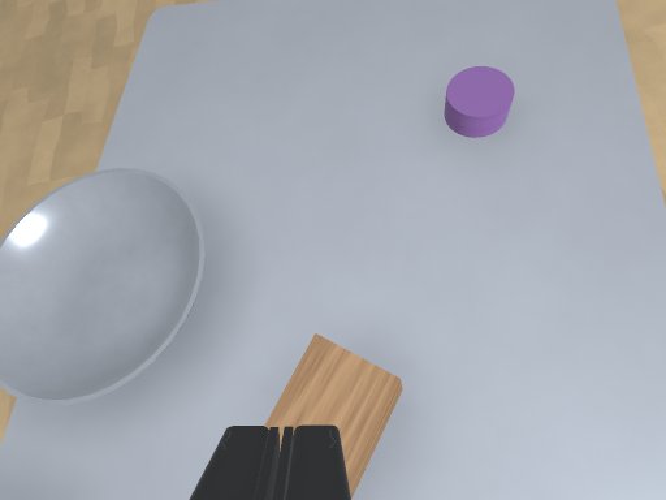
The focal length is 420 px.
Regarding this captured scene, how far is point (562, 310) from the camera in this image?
9.14 inches

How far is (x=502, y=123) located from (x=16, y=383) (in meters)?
0.336

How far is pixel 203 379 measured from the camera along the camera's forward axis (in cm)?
25.1

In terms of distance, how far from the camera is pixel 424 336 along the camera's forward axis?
0.239 m

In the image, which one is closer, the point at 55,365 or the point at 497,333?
the point at 497,333

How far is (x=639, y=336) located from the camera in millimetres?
221

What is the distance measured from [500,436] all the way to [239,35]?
1.171 ft

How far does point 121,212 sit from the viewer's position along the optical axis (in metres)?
0.297

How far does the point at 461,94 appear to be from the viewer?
275 millimetres

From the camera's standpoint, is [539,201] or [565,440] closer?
[565,440]

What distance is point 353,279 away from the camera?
0.852ft

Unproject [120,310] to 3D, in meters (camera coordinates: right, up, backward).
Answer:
(-0.138, -0.039, -0.274)

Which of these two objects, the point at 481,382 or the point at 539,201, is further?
the point at 539,201

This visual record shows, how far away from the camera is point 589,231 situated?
24.7 centimetres

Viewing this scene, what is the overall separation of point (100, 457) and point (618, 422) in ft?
0.917

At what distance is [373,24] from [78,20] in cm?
29.3

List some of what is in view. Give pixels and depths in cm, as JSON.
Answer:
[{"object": "cylinder", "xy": [478, 102], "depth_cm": 27.0}, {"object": "bowl", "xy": [95, 284], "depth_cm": 28.5}, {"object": "block", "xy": [340, 401], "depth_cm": 18.0}]

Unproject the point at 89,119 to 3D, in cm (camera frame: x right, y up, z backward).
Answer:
(-20.6, 11.0, -35.5)
